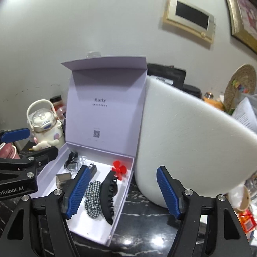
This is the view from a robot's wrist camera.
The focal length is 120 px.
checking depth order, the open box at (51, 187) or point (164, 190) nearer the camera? point (164, 190)
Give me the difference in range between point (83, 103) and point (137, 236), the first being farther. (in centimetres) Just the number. 13.1
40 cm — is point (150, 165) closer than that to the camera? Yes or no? Yes.
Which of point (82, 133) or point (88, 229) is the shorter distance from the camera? point (88, 229)
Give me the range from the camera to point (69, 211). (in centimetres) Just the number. 5.7
